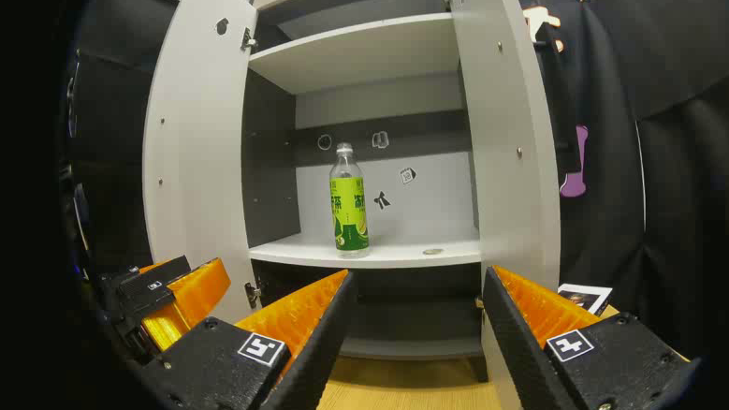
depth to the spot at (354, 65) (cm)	69.4
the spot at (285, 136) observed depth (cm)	86.3
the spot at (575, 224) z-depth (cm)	95.0
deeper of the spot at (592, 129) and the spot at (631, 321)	spot at (592, 129)
